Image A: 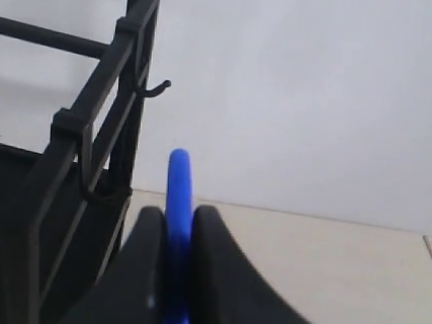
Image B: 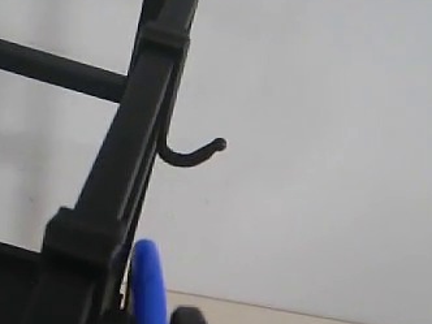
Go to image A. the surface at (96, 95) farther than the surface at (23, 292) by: 4 centimeters.
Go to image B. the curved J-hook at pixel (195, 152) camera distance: 23 centimeters.
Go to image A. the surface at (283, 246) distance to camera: 69 centimeters.
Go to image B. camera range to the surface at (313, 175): 53 centimeters.
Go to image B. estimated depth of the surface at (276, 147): 51 centimeters.
